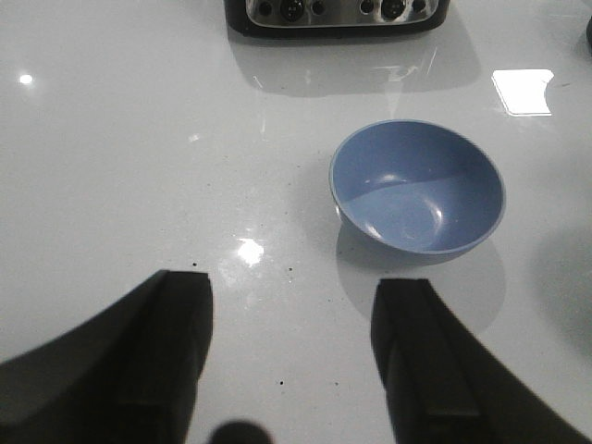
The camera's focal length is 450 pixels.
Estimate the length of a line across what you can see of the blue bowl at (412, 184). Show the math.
Physical size ≈ 13.4 cm
Edge pixels: (339, 148), (496, 227)
Size in pixels = √((496 − 339)² + (227 − 148)²) = 176 px
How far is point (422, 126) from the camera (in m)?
0.395
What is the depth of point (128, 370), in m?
0.083
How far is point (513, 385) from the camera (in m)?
0.078
